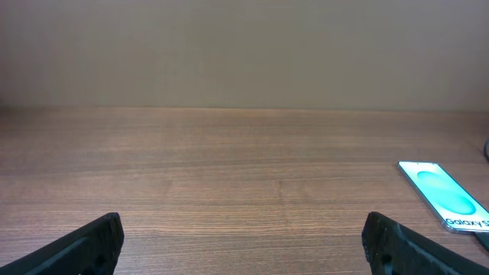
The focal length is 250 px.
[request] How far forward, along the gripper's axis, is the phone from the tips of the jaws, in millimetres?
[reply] I'd say 180 mm.
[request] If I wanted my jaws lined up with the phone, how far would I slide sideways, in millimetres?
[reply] Approximately 289 mm right.
